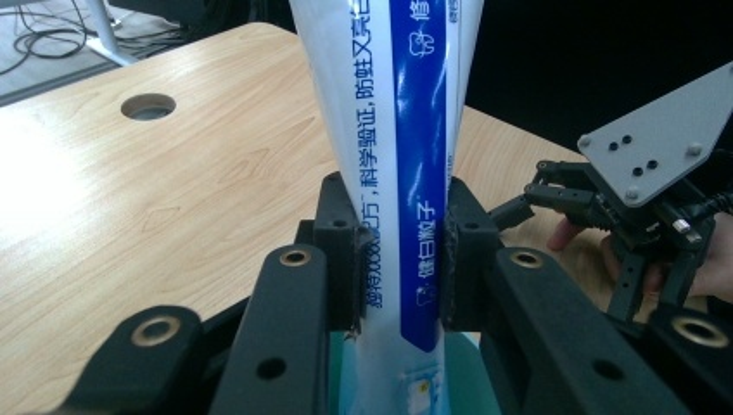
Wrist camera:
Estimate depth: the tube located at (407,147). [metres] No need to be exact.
Somewhere near 0.08 m.
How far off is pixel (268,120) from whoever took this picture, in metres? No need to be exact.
The depth is 0.38 m.
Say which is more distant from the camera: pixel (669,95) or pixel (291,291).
Pixel (669,95).
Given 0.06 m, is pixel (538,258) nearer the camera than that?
nope
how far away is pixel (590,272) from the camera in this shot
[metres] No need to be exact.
It's about 0.31 m away.
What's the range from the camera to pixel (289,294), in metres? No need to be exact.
That's 0.07 m.
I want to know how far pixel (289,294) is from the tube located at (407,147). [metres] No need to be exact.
approx 0.04 m
